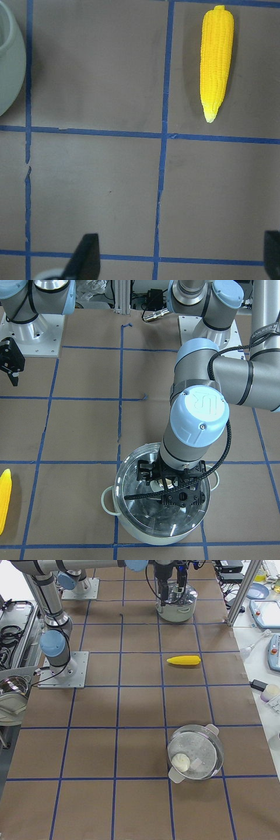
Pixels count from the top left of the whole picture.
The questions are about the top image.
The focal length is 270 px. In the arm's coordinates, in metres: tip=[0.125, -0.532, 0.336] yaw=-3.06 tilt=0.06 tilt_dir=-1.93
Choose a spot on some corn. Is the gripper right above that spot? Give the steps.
Corn: pixel (216, 61)
Where the gripper would land: (163, 162)
Gap right in the picture ≈ 0.086 m
Gap up in the picture ≈ 0.169 m
Picture right, in the arm's axes = (cos(yaw), sin(yaw)) = (cos(-3.06), sin(-3.06)) = (-0.997, -0.082)
Picture up, in the arm's axes = (-sin(yaw), cos(yaw)) = (0.082, -0.997)
Move = gap right × picture right + gap up × picture up = 0.086 × (-0.997, -0.082) + 0.169 × (0.082, -0.997) = (-0.072, -0.176) m
New position = tip + move = (0.125, -0.532) + (-0.072, -0.176) = (0.053, -0.708) m
Distance to move = √((-0.072)² + (-0.176)²) = 0.190 m
Lined up (within 0.02 m)? 0.190 ≥ 0.02, so no
